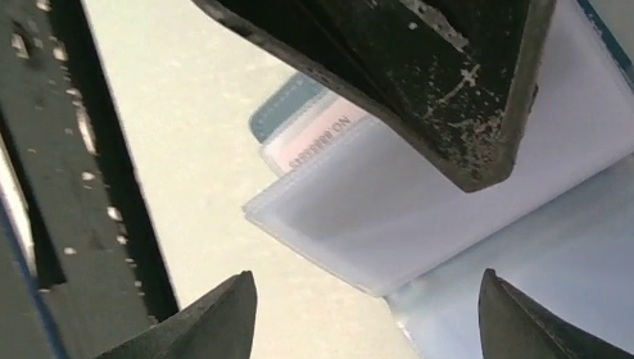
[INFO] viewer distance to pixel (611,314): 0.150 m
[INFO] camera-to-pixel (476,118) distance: 0.108 m
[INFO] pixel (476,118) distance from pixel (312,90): 0.076 m
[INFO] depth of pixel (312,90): 0.175 m
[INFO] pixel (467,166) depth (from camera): 0.118 m
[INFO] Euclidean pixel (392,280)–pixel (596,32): 0.093 m
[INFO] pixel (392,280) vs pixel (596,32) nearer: pixel (596,32)
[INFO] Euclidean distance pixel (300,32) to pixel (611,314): 0.119 m
